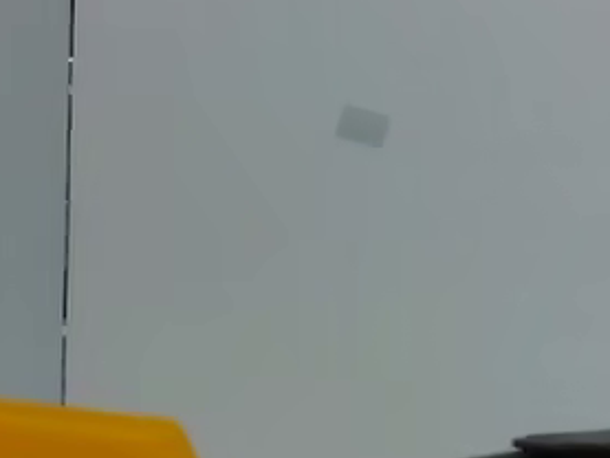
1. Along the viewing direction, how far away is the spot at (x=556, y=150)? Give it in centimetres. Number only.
80.9
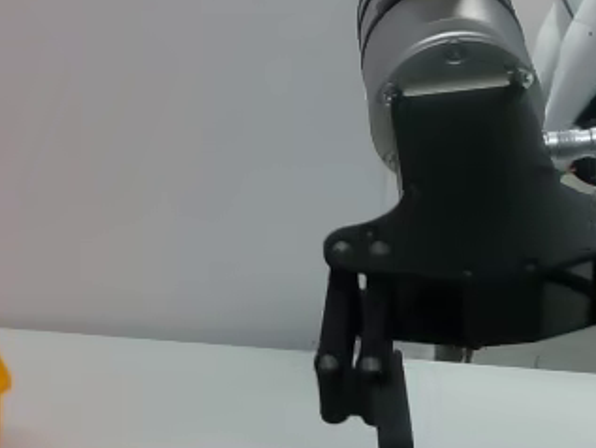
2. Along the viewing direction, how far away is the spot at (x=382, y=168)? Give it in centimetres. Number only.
81.4
